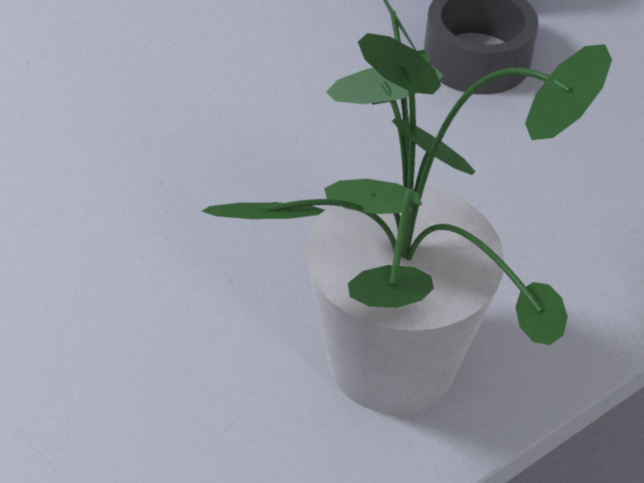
viewer distance to point x=633, y=373 = 0.988 m
direct distance point x=329, y=317–point x=427, y=365 = 0.074 m
sensor-to-point x=427, y=365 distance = 0.898 m
point x=332, y=330 z-depth = 0.902 m
closer to camera (point x=538, y=319 vs point x=329, y=317) = Point x=538, y=319
3D distance between point x=633, y=373 and point x=538, y=319 = 0.288 m
real distance point x=493, y=218 to point x=350, y=384 = 0.226 m
point x=350, y=384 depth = 0.943 m
